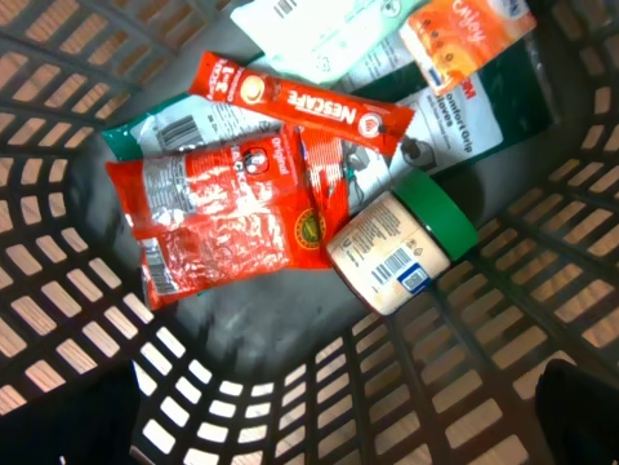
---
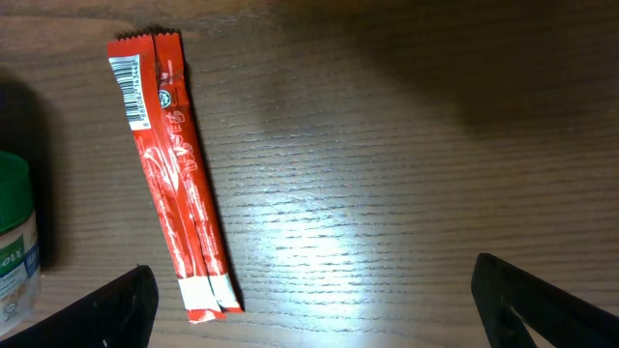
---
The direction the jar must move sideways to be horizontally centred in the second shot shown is right.
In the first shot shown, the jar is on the right.
